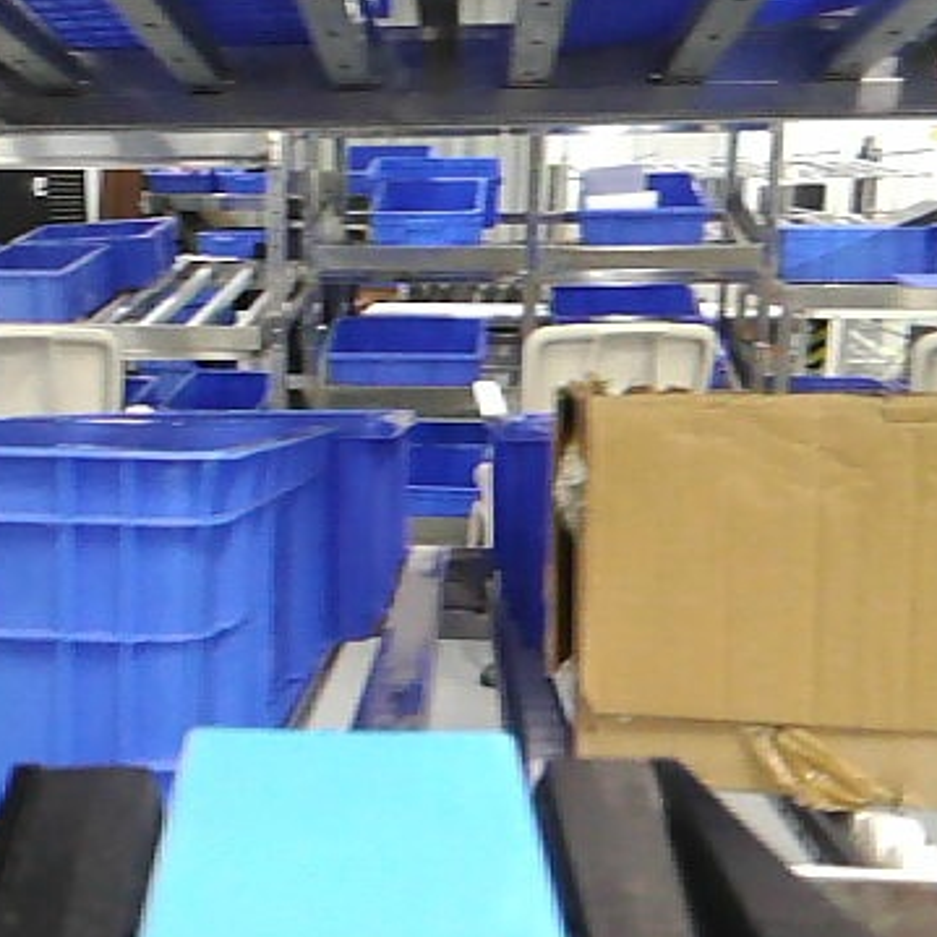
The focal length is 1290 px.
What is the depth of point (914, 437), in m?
0.58
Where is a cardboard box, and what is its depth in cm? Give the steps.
Pixel: (865, 588)
Opposite edges: (862, 806), (863, 399)
Size in pixels = sqrt((863 - 862)^2 + (806 - 399)^2) = 407 px
Actual size ≈ 18.6 cm
Depth = focal length * actual size / size in pixels = 1290 * 18.6 / 407 = 59.0 cm
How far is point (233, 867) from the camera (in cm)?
9.5
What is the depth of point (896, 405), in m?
0.58
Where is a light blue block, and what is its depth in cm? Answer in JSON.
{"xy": [358, 930], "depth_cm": 8.8}
